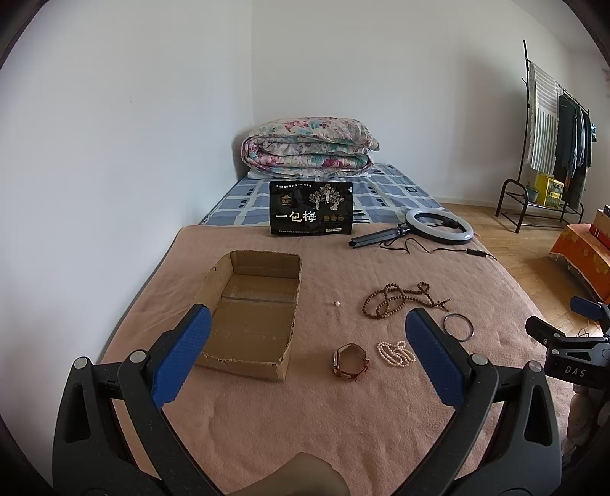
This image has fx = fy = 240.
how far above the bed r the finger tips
The tips are 236 mm up.
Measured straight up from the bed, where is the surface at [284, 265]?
Its height is 32 mm.
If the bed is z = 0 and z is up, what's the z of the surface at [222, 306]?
It's 0 mm up.
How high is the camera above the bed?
The camera is at 333 mm.
